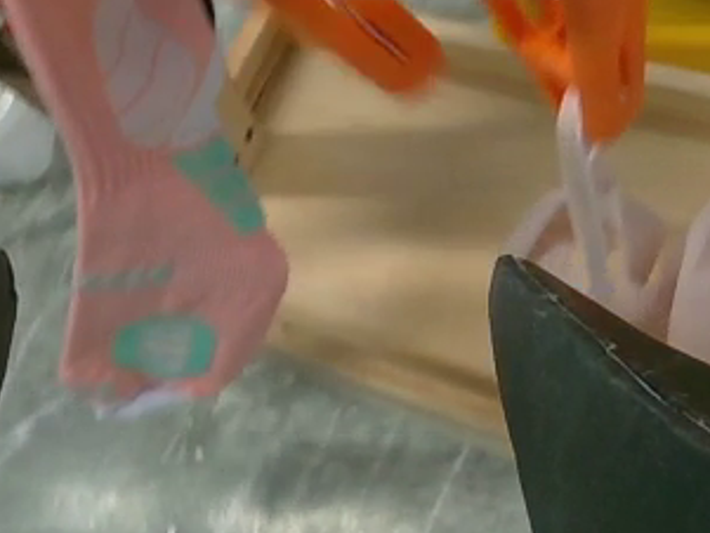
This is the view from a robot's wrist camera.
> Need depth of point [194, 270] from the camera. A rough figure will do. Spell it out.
thirty-seven centimetres
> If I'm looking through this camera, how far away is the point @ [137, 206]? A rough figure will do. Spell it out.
thirty-three centimetres
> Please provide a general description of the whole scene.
A pink sock with teal and pale markings hangs at the left, and orange clips are visible along the top, one of them holding a pale strap or strip of fabric. Behind them is a light wooden tray or frame resting on a shiny, greyish-green surface. Dark gripper parts are visible at the edges of the view.
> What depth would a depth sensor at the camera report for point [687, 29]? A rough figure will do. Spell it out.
fifty-five centimetres
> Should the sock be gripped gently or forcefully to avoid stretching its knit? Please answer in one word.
Gently
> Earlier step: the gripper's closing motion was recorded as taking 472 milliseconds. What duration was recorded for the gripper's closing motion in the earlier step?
The recorded duration was 472 milliseconds.
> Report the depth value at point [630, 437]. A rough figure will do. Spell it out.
nine centimetres
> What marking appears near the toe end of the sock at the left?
A teal oval with a paler centre
